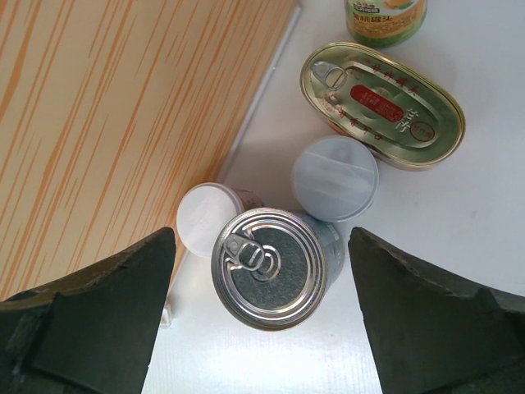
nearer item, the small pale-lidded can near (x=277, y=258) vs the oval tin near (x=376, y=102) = small pale-lidded can
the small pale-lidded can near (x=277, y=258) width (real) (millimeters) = 84
